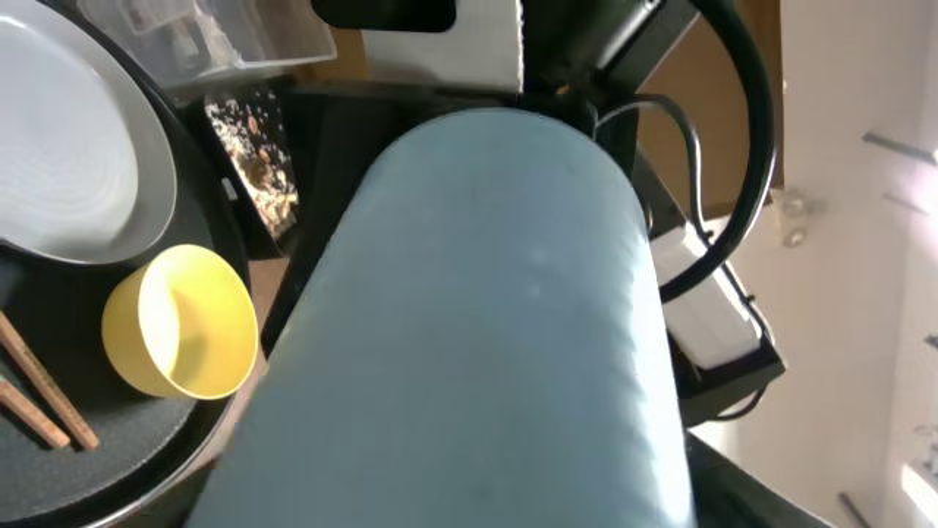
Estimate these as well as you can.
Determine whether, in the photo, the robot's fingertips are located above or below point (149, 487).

above

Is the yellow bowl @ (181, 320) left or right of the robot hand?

left

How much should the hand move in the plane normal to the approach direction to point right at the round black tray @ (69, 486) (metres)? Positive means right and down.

(-0.240, 0.172)

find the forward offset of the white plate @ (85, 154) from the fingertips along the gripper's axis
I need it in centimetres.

28.1

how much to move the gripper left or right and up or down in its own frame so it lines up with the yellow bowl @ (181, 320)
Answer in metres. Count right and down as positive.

(-0.242, 0.144)

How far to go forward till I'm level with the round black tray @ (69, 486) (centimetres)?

12.5

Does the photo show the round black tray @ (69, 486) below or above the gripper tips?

below

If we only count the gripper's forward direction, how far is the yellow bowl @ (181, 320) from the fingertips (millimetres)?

264

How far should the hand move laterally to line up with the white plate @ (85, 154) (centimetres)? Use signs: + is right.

-28.7

